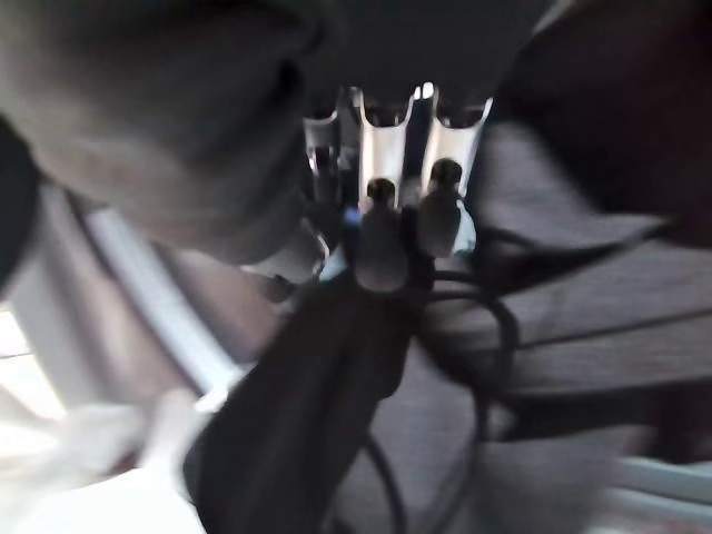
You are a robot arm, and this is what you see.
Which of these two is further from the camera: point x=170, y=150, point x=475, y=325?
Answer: Point x=475, y=325
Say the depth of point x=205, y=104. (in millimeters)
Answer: 51 millimetres
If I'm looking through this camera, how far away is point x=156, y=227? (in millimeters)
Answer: 73 millimetres
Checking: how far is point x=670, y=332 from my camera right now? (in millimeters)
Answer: 160 millimetres
